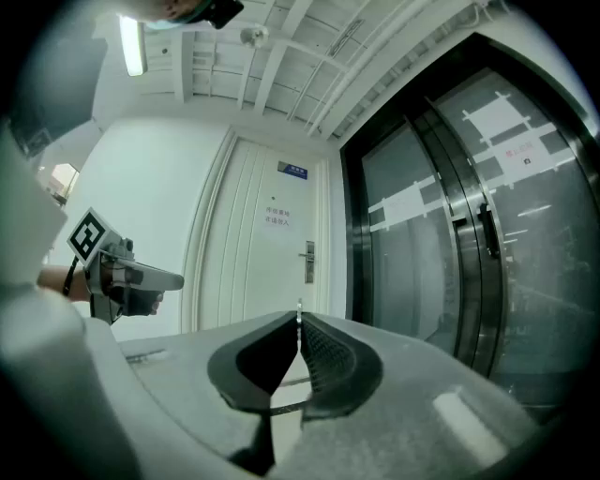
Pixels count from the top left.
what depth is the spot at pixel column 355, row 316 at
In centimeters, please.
Around 105.8 centimetres
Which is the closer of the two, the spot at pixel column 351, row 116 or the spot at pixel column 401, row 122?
The spot at pixel column 401, row 122
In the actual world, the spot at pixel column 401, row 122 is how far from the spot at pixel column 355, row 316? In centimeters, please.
Around 171.6 centimetres
